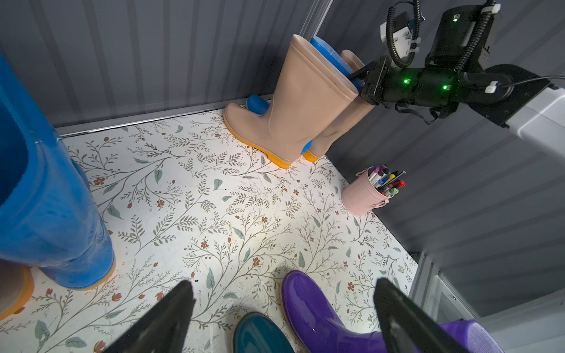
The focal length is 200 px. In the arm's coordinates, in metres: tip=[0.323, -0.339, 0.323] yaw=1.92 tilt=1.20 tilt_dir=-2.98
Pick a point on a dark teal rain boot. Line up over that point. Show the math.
Dark teal rain boot: at (257, 336)
Going straight down, the gripper lands at: (201, 331)
Gap right in the picture ≈ 0.079 m
Gap up in the picture ≈ -0.006 m
Picture right, in the arm's axes = (cos(yaw), sin(yaw)) = (cos(1.92), sin(1.92)) = (-0.342, 0.940)
Picture up, in the arm's axes = (-sin(yaw), cos(yaw)) = (-0.940, -0.342)
Move = gap right * picture right + gap up * picture up = 0.079 * (-0.342, 0.940) + (-0.006) * (-0.940, -0.342) = (-0.021, 0.076) m
New position = tip + move = (0.323, -0.339) + (-0.021, 0.076) = (0.302, -0.263) m
Distance to move = sqrt((-0.021)^2 + 0.076^2) = 0.079 m
Lined up already (within 0.02 m)? 0.079 >= 0.02, so no
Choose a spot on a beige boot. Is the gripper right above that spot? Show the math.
Beige boot: at (315, 92)
Going straight down, the gripper lands at: (201, 331)
Gap right in the picture ≈ 0.107 m
Gap up in the picture ≈ 0.360 m
Picture right, in the arm's axes = (cos(yaw), sin(yaw)) = (cos(1.92), sin(1.92)) = (-0.342, 0.940)
Picture up, in the arm's axes = (-sin(yaw), cos(yaw)) = (-0.940, -0.342)
Move = gap right * picture right + gap up * picture up = 0.107 * (-0.342, 0.940) + 0.360 * (-0.940, -0.342) = (-0.375, -0.023) m
New position = tip + move = (0.323, -0.339) + (-0.375, -0.023) = (-0.052, -0.362) m
Distance to move = sqrt((-0.375)^2 + (-0.023)^2) = 0.376 m
Lined up (within 0.02 m)? 0.376 >= 0.02, so no
